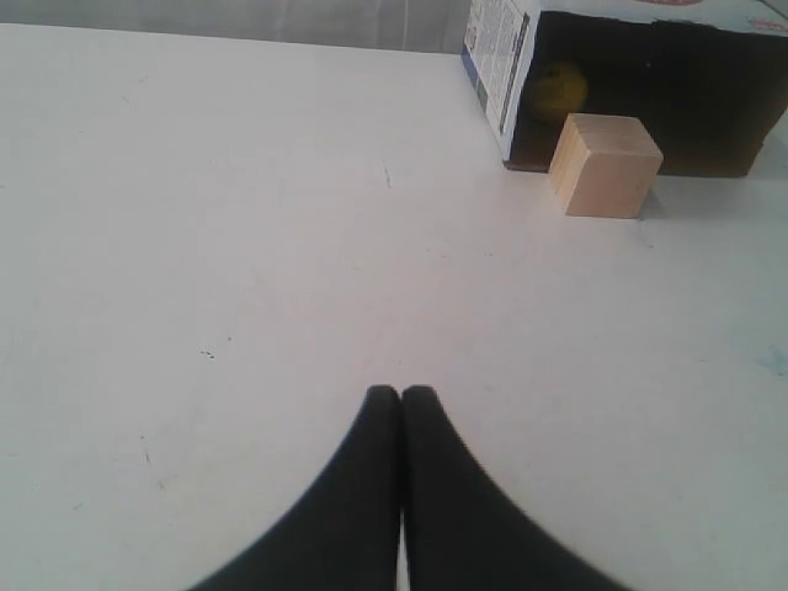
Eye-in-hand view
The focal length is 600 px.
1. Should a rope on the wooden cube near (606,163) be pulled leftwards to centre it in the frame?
yes
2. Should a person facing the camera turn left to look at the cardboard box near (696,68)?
yes
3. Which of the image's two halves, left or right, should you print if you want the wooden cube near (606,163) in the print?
right
